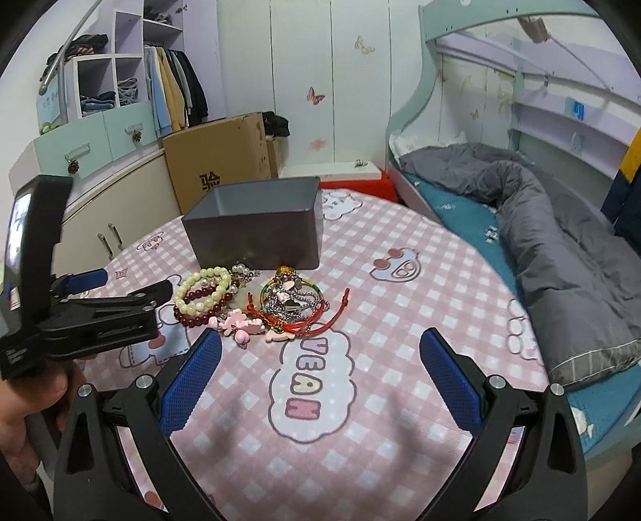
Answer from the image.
open gray box (x, y) = (256,225)
pink checked tablecloth position in the image = (400,304)
range point (124,310) to point (444,200) = 119 centimetres
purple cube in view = false
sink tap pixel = sink tap not found
